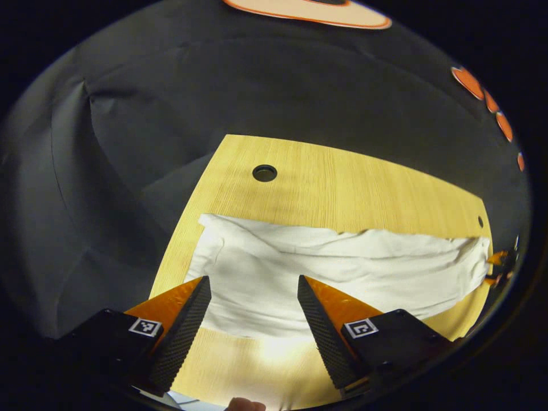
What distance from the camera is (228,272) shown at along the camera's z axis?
26.5cm

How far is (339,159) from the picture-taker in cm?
41.5

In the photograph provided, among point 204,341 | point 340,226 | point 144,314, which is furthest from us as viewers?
point 340,226

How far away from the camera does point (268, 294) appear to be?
24.6cm

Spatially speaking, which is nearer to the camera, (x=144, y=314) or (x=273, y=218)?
(x=144, y=314)

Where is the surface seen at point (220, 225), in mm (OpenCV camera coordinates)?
(-93, 39, 303)

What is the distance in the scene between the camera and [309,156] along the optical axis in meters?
0.417

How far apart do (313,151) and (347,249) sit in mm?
273

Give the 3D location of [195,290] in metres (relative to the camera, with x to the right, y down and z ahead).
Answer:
(-0.055, 0.070, 0.109)

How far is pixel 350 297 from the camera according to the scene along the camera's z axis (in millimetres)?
103

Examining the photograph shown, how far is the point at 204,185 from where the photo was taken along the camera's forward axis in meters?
0.367

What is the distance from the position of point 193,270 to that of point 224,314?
0.097 m

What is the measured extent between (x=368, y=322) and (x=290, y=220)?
26.6cm

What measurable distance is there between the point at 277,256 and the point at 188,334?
214 mm

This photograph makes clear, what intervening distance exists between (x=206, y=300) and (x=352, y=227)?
288 mm

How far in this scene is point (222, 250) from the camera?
0.290m

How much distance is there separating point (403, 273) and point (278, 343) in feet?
0.831

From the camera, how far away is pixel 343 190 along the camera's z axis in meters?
0.367

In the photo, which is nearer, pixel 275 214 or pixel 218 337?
pixel 218 337

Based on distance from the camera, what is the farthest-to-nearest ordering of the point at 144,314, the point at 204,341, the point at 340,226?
the point at 340,226
the point at 204,341
the point at 144,314

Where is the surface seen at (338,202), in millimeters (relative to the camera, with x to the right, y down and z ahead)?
(130, -7, 352)

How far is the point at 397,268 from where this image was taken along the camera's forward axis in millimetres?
259
